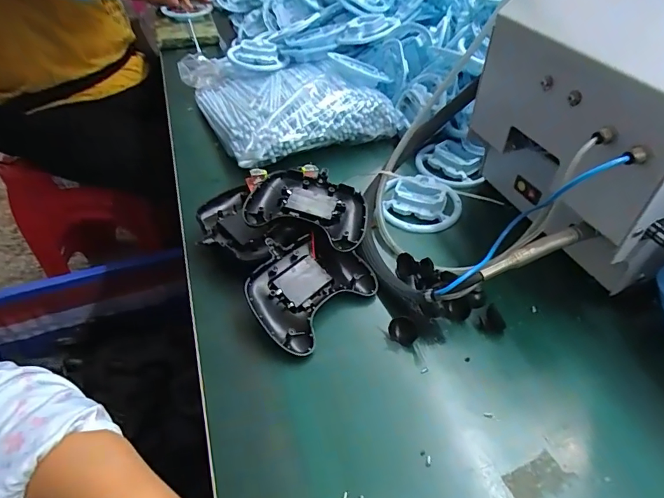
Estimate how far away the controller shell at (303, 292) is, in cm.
42.4
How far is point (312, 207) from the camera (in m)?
0.449
